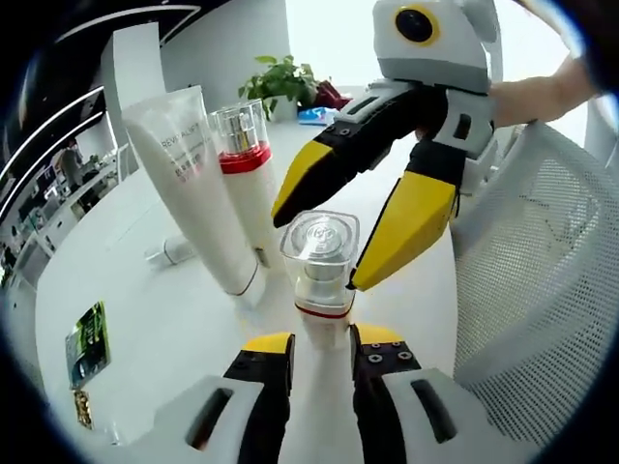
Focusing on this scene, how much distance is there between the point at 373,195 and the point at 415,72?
230mm

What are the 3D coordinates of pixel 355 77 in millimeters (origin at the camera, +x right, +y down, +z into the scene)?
(434, -1641, 1690)

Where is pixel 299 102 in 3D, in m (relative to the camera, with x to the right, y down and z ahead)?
(-0.072, -0.621, 0.842)

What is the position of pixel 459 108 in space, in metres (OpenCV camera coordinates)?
(0.077, -0.065, 0.073)

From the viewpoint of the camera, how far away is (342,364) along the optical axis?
0.14 metres

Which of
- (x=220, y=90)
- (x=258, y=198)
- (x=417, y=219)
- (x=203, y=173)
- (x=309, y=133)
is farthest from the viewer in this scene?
(x=220, y=90)

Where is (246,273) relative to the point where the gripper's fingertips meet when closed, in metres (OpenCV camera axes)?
(-0.053, -0.017, 0.036)

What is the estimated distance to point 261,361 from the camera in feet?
0.24

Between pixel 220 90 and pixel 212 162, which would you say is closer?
pixel 212 162

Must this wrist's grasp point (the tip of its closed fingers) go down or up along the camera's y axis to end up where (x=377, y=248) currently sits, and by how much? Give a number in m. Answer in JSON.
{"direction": "up", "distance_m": 0.045}

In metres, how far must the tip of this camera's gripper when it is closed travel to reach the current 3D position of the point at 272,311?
0.07

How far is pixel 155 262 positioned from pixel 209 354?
156mm

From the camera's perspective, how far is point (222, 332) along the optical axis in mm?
164

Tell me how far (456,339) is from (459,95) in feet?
0.63

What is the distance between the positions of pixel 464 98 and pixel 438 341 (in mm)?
185

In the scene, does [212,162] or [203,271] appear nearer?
[212,162]

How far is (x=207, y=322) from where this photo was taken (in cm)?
17.1

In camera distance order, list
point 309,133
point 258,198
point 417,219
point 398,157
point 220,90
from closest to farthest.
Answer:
point 417,219
point 258,198
point 398,157
point 309,133
point 220,90

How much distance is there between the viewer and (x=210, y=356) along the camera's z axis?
0.473ft

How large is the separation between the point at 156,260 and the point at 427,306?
12.84 inches

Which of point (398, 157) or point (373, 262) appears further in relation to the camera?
point (398, 157)

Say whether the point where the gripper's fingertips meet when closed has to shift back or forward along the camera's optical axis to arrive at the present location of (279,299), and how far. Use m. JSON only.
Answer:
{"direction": "forward", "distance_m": 0.066}

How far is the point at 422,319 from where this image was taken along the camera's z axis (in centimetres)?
15.8

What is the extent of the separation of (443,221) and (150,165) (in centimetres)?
13.2

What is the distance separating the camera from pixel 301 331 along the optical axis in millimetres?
164

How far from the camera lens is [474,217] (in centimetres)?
20.0

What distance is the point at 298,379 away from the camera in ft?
0.43
